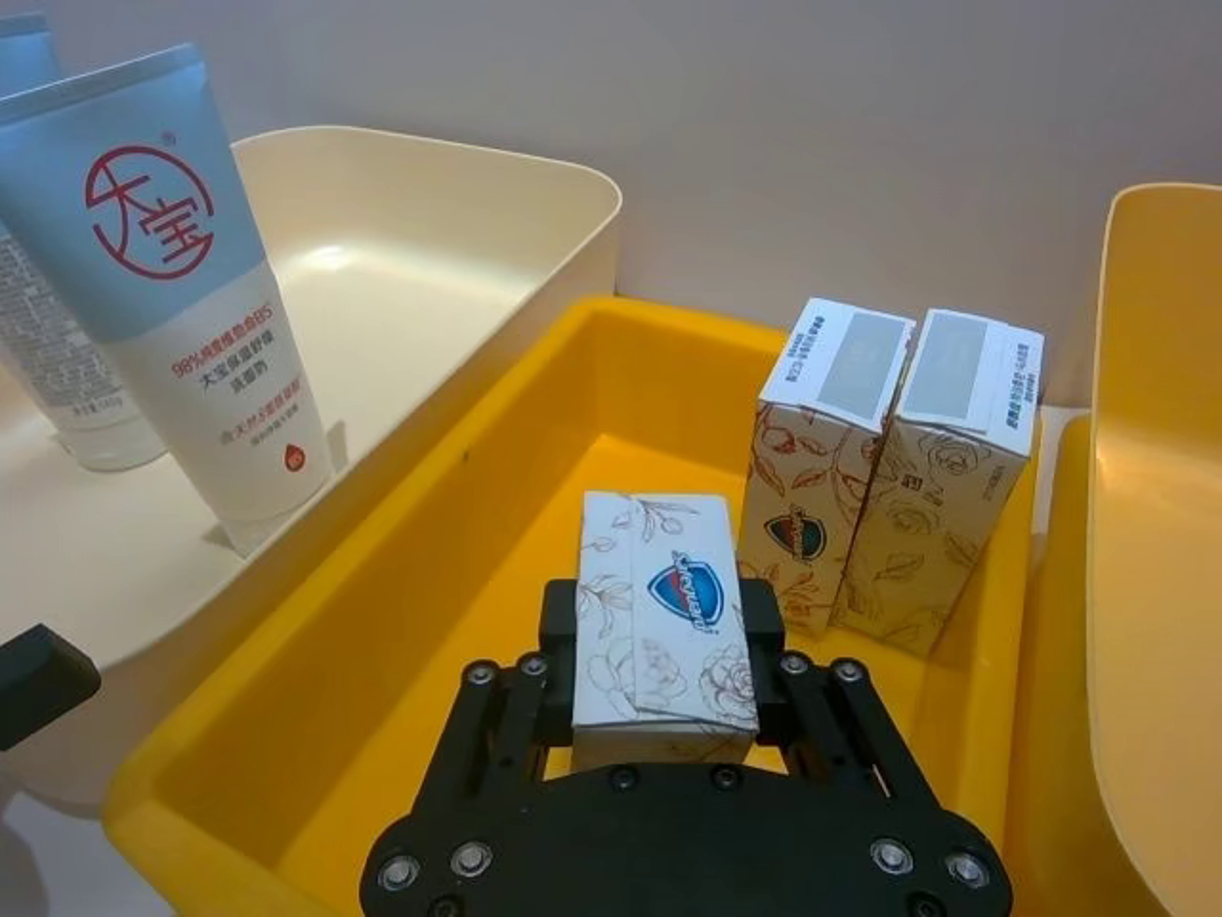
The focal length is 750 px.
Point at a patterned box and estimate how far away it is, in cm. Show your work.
Position in the image: (829, 392)
Edge pixels: (753, 446), (867, 479)
Size in the image = sqrt((867 - 753)^2 + (479 - 446)^2) = 119 px
True size ≈ 3.3 cm
Depth = focal length * true size / size in the image = 750 * 3.3 / 119 = 20.8 cm
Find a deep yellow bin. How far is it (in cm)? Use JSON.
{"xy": [252, 807], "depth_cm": 19.5}
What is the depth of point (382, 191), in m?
0.470
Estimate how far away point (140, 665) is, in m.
0.180
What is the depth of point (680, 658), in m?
0.151
